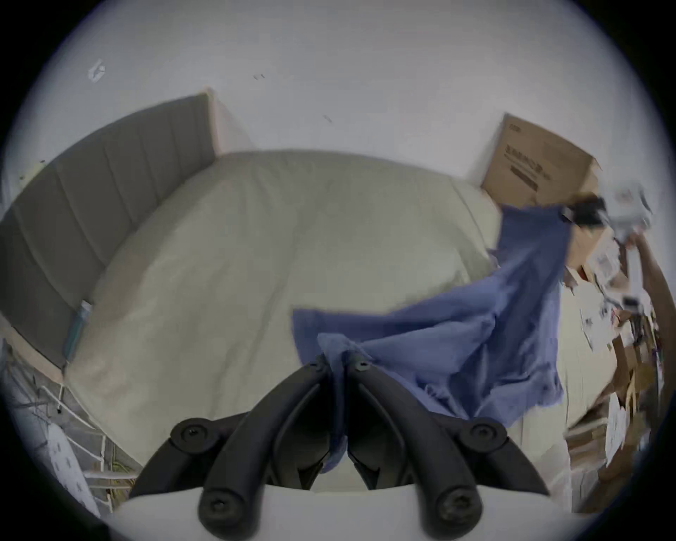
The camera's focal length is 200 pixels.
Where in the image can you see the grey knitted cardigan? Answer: I can't find the grey knitted cardigan in this picture.
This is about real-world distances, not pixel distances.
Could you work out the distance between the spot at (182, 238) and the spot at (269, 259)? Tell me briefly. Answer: 0.252 meters
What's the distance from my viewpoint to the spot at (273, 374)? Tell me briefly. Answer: Roughly 0.231 meters.
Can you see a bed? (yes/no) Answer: yes
